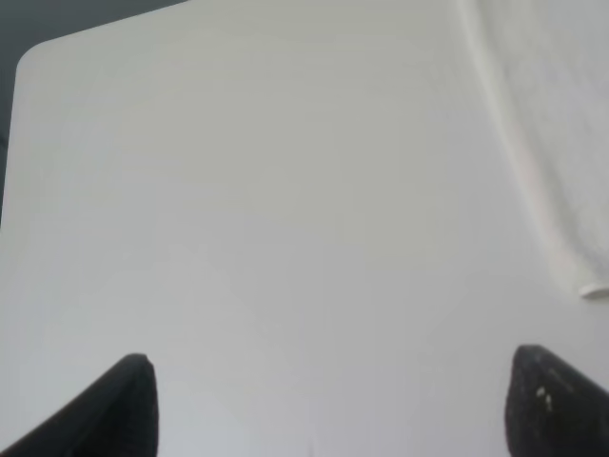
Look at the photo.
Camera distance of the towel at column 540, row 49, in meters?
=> 0.465 m
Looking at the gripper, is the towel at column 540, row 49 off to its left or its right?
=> Right
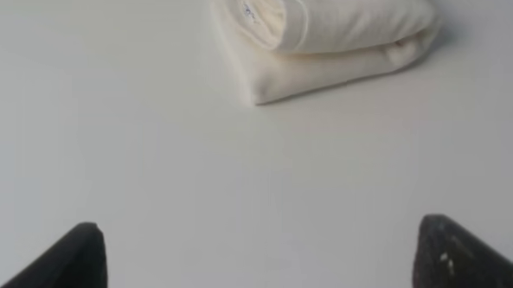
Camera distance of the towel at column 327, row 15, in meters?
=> 0.448 m
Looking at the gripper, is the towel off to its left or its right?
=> Right
